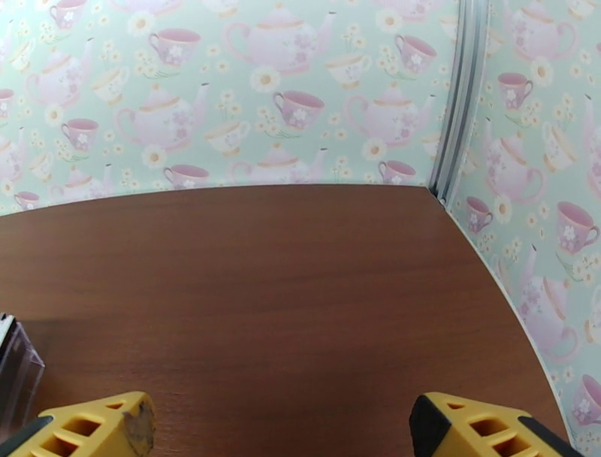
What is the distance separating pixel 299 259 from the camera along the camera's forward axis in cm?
30.8

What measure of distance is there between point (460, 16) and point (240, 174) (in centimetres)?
41.5

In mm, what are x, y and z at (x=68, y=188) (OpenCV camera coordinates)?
(-362, -95, 396)

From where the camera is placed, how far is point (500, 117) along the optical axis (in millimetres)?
313

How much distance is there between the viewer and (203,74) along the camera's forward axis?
344mm

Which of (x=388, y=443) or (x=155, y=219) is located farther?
(x=155, y=219)

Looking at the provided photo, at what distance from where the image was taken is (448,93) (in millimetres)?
387

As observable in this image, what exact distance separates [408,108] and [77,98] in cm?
47.7

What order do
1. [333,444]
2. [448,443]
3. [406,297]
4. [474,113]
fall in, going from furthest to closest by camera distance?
[474,113], [406,297], [333,444], [448,443]

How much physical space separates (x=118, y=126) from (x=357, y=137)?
34.2 centimetres

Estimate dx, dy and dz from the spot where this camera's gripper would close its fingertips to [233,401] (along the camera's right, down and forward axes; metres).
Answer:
(-0.045, 0.056, 0.105)

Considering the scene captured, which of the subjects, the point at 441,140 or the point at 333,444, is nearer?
the point at 333,444

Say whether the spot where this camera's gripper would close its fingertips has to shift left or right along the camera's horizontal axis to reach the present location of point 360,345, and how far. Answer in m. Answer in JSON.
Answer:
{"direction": "right", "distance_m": 0.049}

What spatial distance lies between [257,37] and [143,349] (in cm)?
36.4

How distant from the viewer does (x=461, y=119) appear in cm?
37.5

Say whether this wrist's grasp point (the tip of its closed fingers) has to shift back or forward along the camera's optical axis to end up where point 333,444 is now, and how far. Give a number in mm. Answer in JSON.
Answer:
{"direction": "forward", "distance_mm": 86}

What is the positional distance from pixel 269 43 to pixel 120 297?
33.4 cm

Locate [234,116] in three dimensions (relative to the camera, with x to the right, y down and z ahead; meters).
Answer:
(-0.080, -0.174, 0.388)

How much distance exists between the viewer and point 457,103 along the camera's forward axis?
0.37 metres

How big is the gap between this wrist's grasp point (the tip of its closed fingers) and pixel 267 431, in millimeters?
117

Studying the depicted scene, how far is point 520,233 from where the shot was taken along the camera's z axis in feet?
0.98

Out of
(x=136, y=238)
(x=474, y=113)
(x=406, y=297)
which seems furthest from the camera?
(x=474, y=113)

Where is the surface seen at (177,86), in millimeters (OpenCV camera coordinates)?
(-152, -209, 347)

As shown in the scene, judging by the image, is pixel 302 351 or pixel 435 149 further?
pixel 435 149

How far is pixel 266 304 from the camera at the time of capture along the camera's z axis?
263 mm

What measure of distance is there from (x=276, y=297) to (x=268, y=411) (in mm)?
103

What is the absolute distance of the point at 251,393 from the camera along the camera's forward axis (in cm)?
20.1
